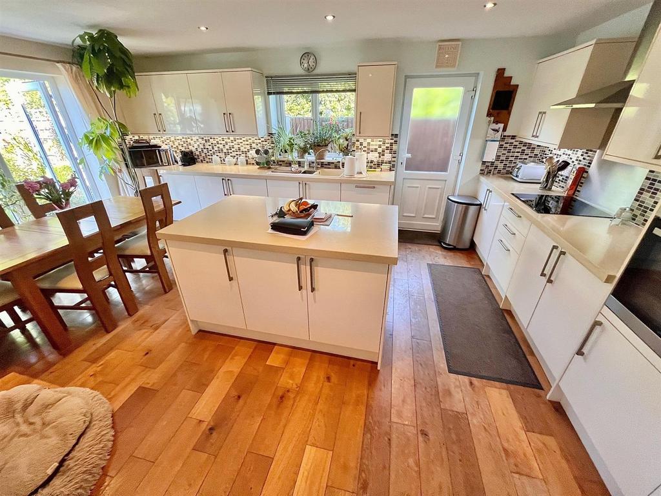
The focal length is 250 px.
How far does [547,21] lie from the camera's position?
216 centimetres

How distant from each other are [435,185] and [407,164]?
491 millimetres

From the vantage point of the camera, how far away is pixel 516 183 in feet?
9.00

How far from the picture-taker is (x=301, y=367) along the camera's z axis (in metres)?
1.70

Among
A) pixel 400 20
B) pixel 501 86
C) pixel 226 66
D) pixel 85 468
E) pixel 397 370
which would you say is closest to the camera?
pixel 85 468

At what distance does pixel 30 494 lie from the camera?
1062 millimetres

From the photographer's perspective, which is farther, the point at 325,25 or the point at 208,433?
the point at 325,25

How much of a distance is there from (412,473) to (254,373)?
1042 millimetres

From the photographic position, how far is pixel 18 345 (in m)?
1.87

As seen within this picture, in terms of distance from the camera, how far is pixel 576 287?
135cm

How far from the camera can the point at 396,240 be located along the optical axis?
139cm

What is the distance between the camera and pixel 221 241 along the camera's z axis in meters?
1.45

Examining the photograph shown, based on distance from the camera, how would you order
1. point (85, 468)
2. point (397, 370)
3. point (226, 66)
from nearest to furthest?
1. point (85, 468)
2. point (397, 370)
3. point (226, 66)

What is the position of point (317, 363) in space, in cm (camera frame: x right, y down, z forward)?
(-9, 80, 173)

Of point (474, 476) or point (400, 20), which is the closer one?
point (474, 476)

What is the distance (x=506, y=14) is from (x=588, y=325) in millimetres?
2431

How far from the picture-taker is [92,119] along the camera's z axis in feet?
10.6

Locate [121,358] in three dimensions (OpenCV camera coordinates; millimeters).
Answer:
(-1473, 781, 1758)

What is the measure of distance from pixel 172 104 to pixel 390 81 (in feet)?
9.61

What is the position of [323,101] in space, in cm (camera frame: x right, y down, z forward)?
(-9, -195, 332)

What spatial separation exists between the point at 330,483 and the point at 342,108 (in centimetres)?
363

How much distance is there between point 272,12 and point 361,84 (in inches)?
46.2

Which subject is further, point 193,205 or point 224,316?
point 193,205
